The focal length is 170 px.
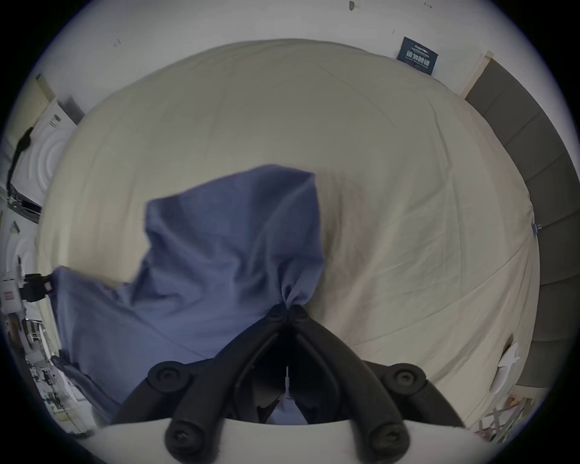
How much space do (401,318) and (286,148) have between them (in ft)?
0.661

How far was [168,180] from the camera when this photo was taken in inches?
6.17

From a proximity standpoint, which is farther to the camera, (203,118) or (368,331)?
(203,118)

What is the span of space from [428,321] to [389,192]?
13.9 cm

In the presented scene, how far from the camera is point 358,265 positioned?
0.445ft

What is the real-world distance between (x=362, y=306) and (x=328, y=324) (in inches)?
1.27

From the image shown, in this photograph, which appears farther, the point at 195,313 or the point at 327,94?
the point at 327,94

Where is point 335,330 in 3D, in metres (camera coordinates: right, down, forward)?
(0.037, 0.080, 0.122)

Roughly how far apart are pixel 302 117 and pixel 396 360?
0.928 ft

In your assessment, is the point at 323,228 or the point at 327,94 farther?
the point at 327,94

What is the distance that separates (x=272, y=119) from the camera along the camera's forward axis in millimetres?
177

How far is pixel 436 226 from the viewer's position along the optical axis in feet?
0.471

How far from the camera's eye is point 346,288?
0.430 feet

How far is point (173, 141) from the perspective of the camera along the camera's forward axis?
0.173m

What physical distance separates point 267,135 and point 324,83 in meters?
0.163

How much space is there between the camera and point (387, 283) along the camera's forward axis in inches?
5.17

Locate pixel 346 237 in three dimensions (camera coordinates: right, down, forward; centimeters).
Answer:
(4.8, 0.4, 14.2)

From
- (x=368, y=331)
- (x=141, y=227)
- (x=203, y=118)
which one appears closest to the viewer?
(x=368, y=331)

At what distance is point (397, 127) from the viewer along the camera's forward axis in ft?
0.592

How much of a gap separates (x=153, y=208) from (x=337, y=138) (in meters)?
0.207

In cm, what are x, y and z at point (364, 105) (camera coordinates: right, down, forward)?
(10.9, -18.6, 19.1)

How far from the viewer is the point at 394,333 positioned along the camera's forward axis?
119mm

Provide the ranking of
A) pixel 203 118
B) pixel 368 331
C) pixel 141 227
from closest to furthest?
pixel 368 331, pixel 141 227, pixel 203 118
